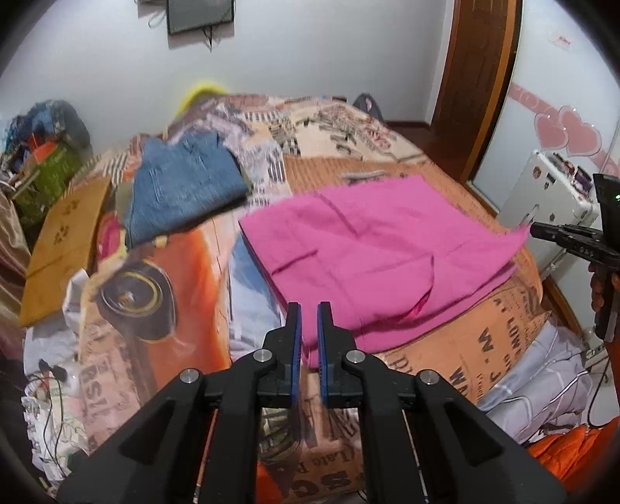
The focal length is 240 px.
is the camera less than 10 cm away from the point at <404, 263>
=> No
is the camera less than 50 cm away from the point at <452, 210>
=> Yes
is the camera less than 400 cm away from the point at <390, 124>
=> Yes
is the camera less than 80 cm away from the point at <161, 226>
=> Yes
